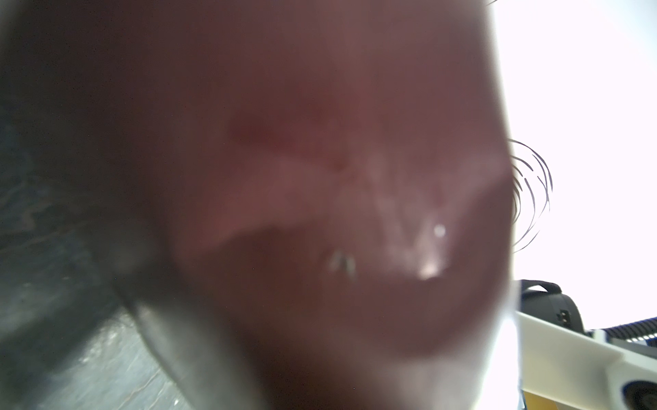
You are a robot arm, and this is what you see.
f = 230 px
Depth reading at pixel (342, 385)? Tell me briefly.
6.4cm or so.
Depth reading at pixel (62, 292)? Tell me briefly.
6.8cm or so.
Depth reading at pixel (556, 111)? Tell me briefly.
49.7cm or so.
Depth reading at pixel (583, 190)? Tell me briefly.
54.2cm or so.
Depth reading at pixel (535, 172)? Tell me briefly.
53.9cm or so.
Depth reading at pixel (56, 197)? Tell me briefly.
6.7cm or so.
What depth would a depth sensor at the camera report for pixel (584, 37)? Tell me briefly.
Pixel (584, 37) sits about 45.4cm away.
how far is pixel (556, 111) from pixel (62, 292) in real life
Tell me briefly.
~75.2cm
